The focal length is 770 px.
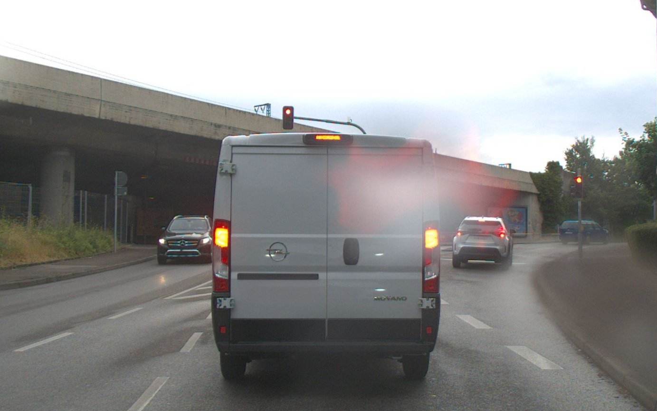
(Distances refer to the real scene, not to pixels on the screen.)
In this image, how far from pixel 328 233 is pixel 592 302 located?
25.5 ft

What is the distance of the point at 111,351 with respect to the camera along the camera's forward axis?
8.94m

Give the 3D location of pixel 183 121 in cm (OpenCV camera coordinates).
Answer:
(-727, -402, 3862)

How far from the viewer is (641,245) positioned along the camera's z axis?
2091 cm

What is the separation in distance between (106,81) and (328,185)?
3077 cm

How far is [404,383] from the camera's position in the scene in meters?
6.65

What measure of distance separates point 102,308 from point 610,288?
9.63 meters

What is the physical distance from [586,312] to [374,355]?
5490 millimetres

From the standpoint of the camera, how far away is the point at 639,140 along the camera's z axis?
33.3 m

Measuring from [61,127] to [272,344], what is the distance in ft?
106

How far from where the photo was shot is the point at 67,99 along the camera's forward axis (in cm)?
3361

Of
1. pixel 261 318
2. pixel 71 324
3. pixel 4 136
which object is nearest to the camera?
pixel 261 318

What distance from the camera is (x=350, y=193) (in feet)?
21.9

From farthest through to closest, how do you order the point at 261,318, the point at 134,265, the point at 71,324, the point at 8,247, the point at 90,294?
the point at 134,265, the point at 8,247, the point at 90,294, the point at 71,324, the point at 261,318

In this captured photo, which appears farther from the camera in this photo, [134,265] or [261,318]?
[134,265]

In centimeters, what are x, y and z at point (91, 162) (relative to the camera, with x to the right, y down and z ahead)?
(-1361, -232, 4453)

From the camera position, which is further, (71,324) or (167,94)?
(167,94)

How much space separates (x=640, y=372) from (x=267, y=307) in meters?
3.57

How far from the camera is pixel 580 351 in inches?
359

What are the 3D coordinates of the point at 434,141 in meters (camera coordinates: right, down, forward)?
(0.93, -0.54, 6.74)

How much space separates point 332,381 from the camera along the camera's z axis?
642 cm

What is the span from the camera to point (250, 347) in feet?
21.5

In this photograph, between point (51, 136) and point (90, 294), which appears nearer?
point (90, 294)
